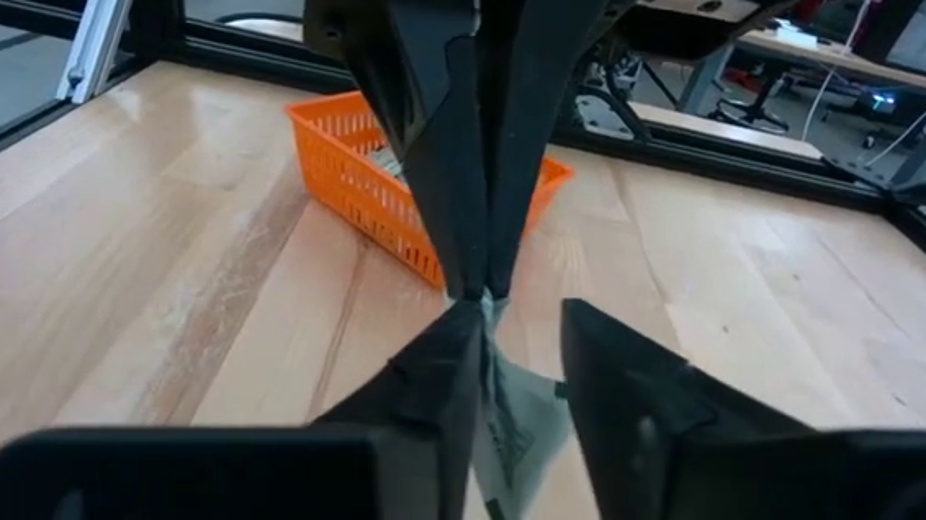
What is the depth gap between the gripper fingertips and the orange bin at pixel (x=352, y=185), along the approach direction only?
The orange bin at pixel (x=352, y=185) is 197 millimetres ahead.

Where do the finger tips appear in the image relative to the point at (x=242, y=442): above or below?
The finger tips appear above the point at (x=242, y=442) in the image.

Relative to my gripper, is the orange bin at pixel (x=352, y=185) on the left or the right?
I'd say left.

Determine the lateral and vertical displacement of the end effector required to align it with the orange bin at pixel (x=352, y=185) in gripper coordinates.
The in-plane displacement from the gripper axis to the orange bin at pixel (x=352, y=185) amounts to 76 millimetres to the left and 27 millimetres down.

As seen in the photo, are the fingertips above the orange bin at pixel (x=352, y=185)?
No.

